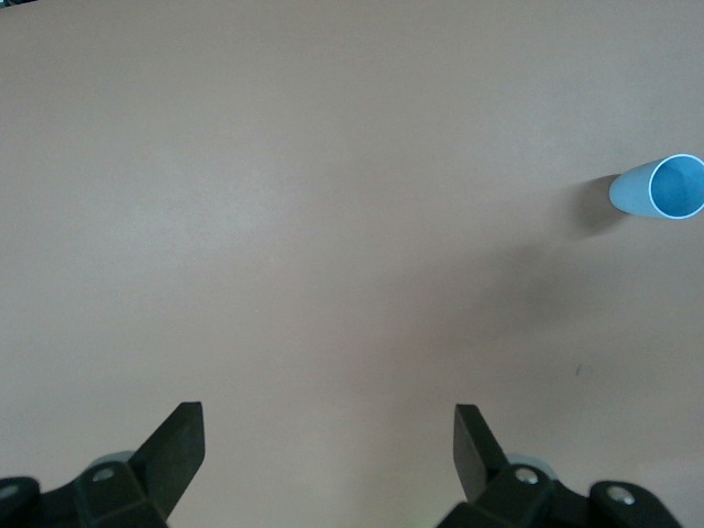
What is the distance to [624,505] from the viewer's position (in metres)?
0.092

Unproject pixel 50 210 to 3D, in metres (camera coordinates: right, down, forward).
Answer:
(-0.447, -0.085, 0.618)

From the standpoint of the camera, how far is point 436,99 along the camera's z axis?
23.59 inches

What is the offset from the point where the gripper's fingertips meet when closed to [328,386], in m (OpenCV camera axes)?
(-0.031, 0.118, 0.486)

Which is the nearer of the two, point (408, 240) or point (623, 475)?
point (408, 240)

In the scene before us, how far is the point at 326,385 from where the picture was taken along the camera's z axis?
0.650 meters

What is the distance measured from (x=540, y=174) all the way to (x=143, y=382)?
0.669 m

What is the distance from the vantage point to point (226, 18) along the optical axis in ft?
1.923

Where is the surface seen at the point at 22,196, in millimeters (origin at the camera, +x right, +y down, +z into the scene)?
(-485, -105, 615)

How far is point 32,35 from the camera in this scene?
0.589 meters

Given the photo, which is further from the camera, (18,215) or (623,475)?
(623,475)

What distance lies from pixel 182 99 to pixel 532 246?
54.7 cm

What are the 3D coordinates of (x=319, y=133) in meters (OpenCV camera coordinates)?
(-0.051, -0.192, 0.605)

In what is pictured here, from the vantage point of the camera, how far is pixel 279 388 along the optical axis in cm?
65.1

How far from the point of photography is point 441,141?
606 millimetres

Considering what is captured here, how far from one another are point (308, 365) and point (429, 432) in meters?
0.215

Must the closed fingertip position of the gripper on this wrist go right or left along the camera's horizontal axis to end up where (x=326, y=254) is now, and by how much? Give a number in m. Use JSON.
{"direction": "left", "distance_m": 0.033}

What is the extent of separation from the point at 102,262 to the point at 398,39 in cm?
53.5

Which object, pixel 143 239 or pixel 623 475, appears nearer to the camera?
pixel 143 239

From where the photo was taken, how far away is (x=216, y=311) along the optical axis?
2.087ft

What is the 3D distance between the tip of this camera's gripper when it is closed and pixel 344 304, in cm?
47.1

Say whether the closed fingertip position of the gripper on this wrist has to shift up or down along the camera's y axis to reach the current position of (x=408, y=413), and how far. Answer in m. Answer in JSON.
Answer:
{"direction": "down", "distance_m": 0.160}

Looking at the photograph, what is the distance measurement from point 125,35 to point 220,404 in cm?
54.9

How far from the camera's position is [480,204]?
61.7 cm

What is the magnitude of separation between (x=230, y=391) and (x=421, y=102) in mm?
511
